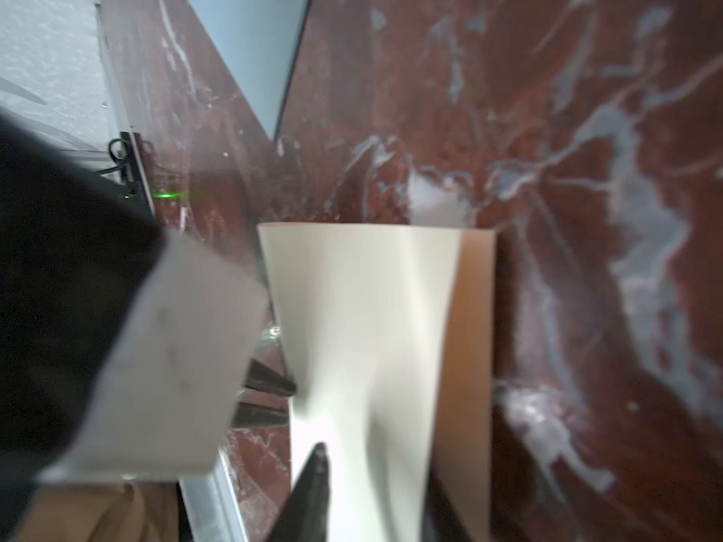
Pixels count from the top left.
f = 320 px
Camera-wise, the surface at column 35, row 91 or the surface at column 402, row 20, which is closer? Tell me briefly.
The surface at column 402, row 20, it seems.

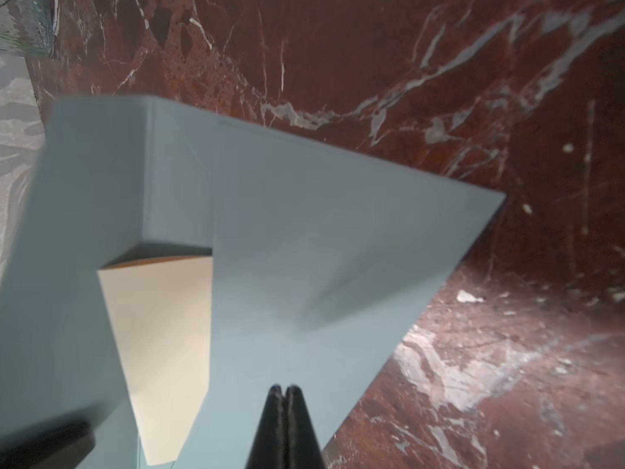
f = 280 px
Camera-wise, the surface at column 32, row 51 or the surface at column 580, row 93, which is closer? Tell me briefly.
The surface at column 580, row 93, it seems.

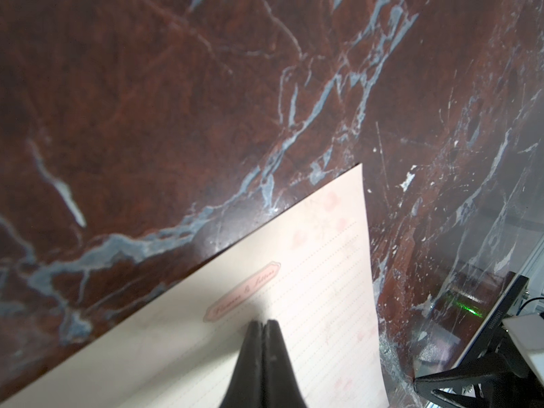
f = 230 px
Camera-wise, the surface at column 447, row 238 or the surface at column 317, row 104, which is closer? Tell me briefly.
The surface at column 317, row 104, it seems.

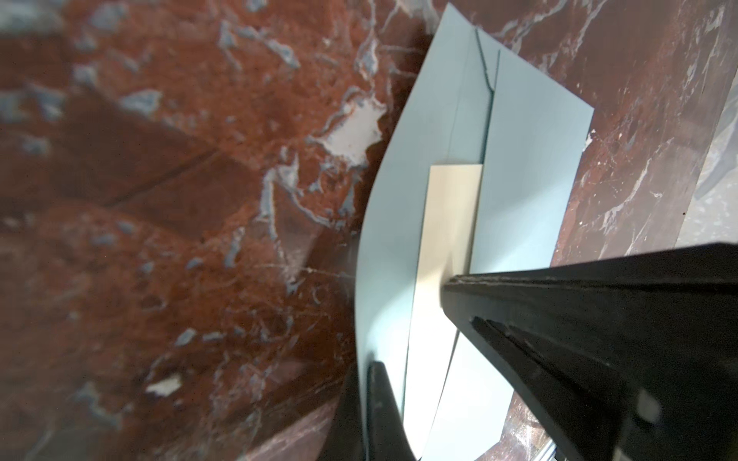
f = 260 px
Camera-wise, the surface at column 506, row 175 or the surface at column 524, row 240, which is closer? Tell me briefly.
The surface at column 506, row 175, it seems.

